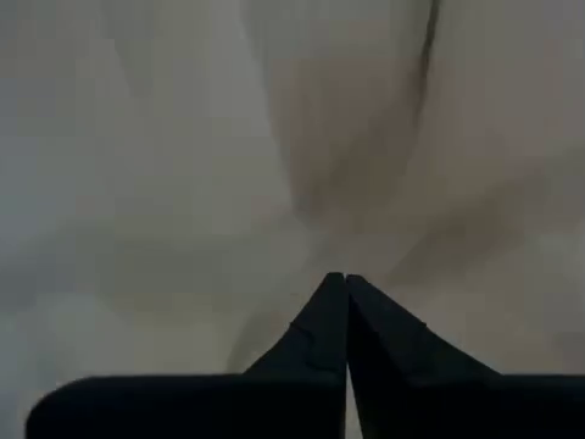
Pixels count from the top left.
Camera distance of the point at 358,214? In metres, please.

about 0.133 m

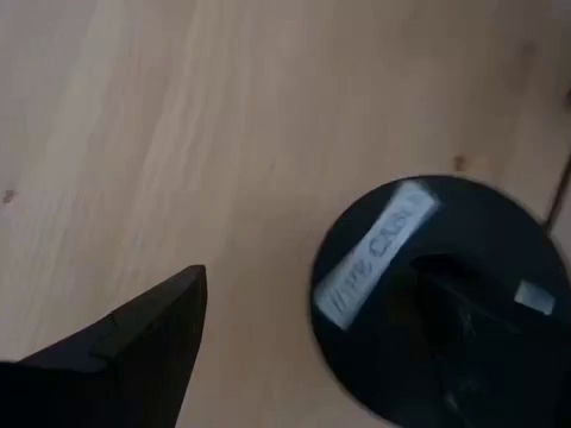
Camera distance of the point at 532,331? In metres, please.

about 0.068 m

